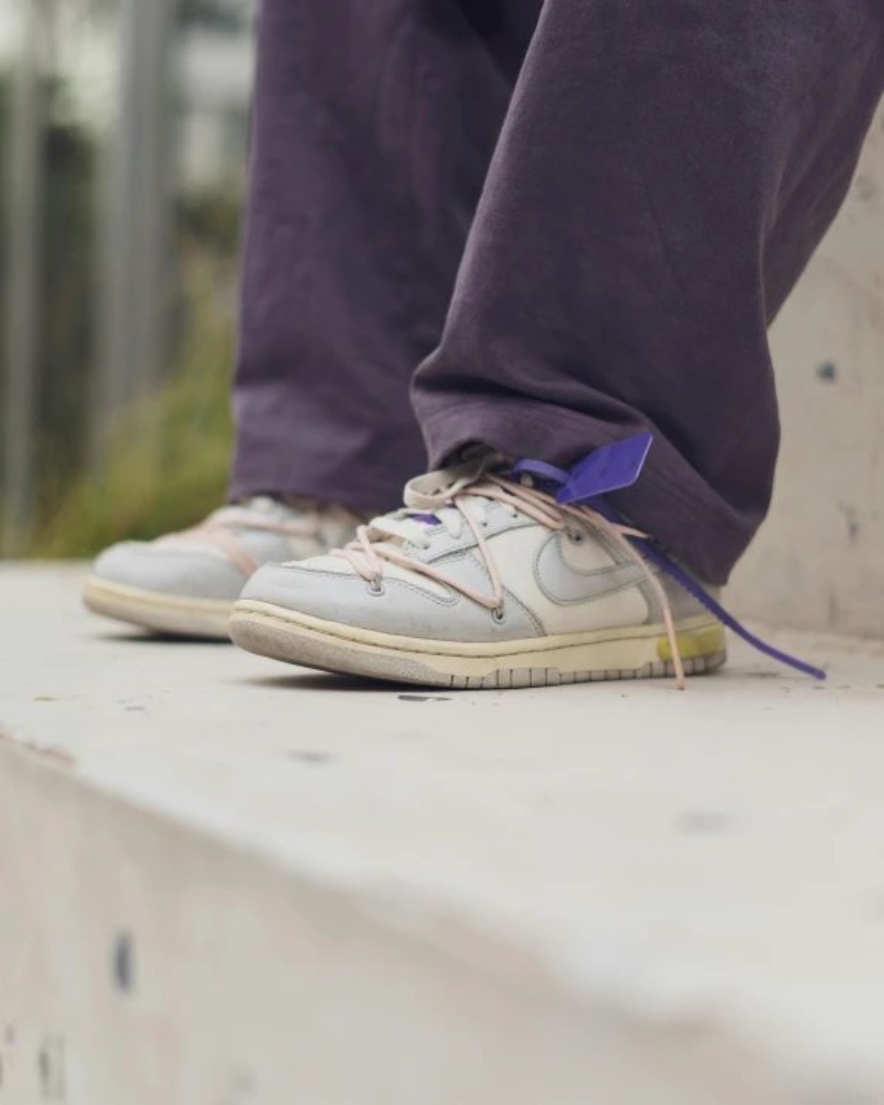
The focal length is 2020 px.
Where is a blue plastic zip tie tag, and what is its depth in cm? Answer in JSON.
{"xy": [606, 470], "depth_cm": 114.0}
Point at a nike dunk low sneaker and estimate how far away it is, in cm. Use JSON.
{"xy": [486, 595], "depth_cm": 114.7}
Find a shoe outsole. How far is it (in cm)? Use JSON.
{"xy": [462, 671], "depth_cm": 113.7}
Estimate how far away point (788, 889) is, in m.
0.775
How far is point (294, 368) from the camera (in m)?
1.450
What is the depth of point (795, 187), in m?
1.186
